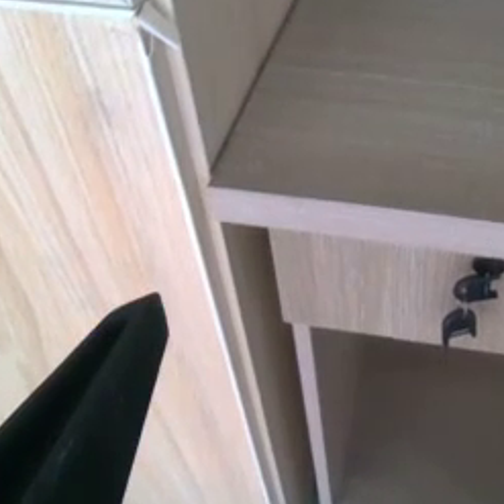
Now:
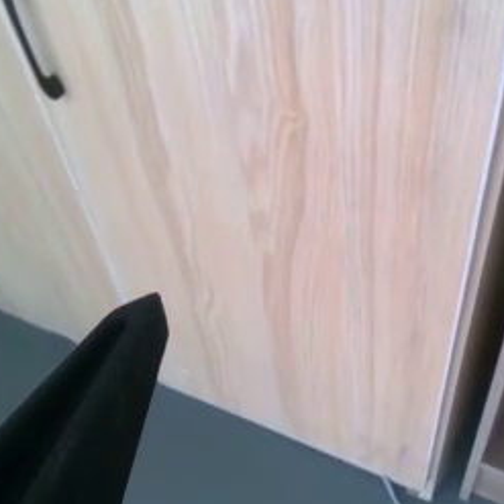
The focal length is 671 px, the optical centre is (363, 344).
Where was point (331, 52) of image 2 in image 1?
out of view
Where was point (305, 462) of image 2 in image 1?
out of view
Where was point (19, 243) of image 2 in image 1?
out of view
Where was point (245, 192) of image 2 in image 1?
out of view
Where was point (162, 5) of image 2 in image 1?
out of view
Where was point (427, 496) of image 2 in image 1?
out of view
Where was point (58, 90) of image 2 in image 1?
out of view
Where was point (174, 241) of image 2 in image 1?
out of view
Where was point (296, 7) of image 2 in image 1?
out of view
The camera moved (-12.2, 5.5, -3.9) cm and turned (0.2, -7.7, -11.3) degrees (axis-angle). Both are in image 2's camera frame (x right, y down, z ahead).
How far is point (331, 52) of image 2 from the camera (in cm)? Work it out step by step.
Same point in image 1: out of view, so can't triangulate
Depth ≈ 45.2 cm
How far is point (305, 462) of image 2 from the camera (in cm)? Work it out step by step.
Same point in image 1: out of view, so can't triangulate
Depth ≈ 104.6 cm
